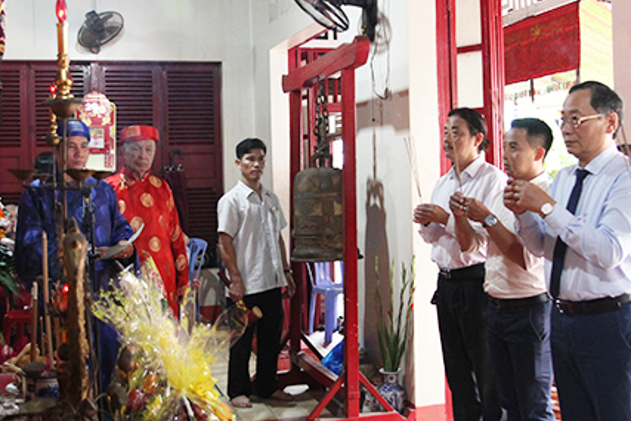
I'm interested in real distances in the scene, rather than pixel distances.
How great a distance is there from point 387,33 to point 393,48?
0.12m

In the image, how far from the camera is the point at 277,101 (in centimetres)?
625

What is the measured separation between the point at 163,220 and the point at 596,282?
2.56 meters

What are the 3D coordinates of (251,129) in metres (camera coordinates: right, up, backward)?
(-0.60, 0.77, -6.84)

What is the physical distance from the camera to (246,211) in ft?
14.4

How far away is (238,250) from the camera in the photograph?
4404 millimetres

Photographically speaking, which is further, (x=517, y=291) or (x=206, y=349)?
(x=517, y=291)

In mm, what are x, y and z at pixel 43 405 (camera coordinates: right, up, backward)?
(-492, -352, -1322)

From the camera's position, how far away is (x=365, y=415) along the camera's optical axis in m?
3.73

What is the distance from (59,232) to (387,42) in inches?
122

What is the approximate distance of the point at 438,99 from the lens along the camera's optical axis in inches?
152

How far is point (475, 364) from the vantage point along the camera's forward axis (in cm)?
326

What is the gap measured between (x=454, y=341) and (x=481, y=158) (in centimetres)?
84

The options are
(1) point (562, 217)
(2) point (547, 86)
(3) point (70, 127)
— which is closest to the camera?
(1) point (562, 217)

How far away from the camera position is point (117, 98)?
6.55 metres

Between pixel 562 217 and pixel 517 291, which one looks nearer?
pixel 562 217

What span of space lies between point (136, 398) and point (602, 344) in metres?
1.40

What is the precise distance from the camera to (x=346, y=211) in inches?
147

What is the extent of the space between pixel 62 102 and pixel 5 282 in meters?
3.17

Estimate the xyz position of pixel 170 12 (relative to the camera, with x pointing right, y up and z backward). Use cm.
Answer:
(-134, 184, -664)

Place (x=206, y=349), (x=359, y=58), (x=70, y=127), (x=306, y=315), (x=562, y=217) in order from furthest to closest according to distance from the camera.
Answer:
(x=306, y=315) → (x=359, y=58) → (x=70, y=127) → (x=562, y=217) → (x=206, y=349)

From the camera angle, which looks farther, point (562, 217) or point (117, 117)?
point (117, 117)

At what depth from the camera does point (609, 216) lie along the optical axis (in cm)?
226
